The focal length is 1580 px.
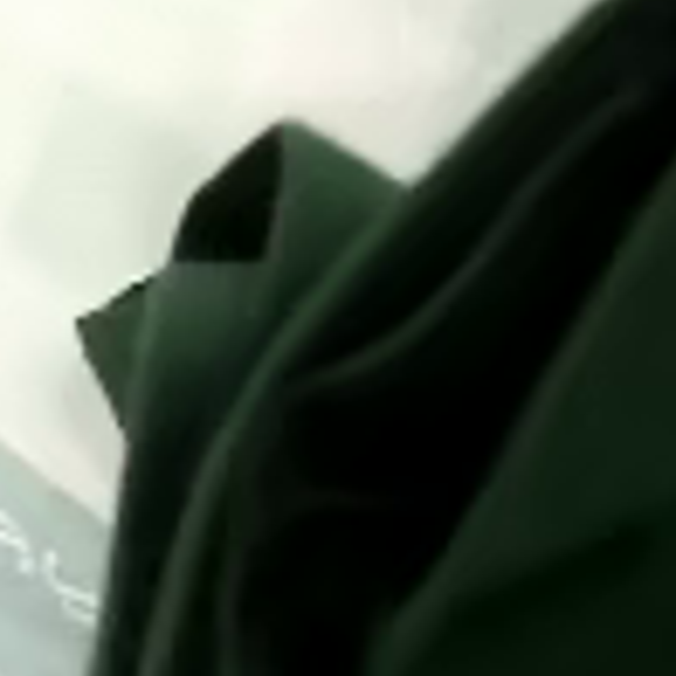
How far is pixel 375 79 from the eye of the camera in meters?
0.298

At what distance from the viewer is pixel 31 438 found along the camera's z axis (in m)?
0.346

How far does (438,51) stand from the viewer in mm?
292

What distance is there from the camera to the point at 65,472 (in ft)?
1.119
